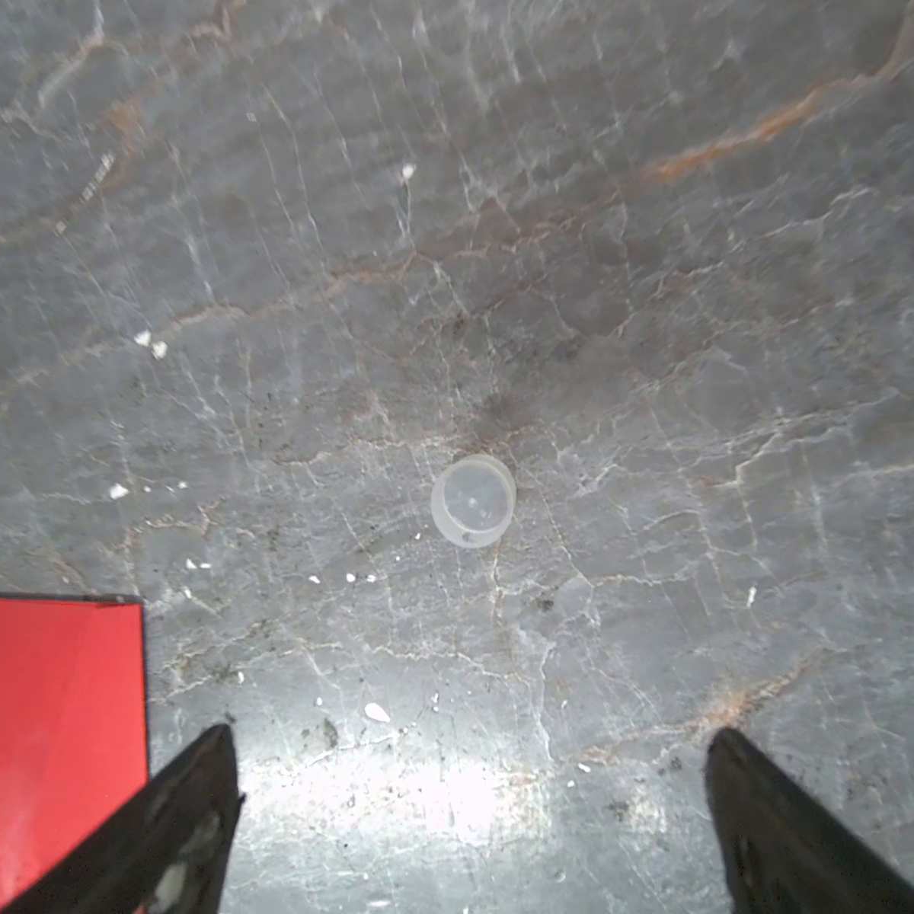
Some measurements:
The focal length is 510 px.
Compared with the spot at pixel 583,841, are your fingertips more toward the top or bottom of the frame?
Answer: Top
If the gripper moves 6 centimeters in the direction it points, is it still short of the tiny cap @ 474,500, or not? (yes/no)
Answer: Yes
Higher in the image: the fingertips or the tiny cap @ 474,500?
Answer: The tiny cap @ 474,500
